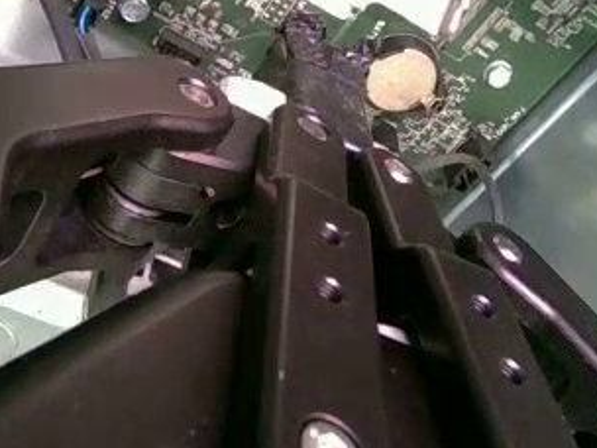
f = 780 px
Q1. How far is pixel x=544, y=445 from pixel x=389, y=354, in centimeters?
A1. My estimate is 2.1 centimetres.

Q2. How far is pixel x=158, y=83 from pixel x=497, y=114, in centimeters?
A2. My estimate is 14.0 centimetres.

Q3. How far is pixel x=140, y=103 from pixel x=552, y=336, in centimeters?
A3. My estimate is 6.5 centimetres.

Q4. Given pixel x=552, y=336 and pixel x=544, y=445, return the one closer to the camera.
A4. Pixel x=544, y=445 is closer to the camera.

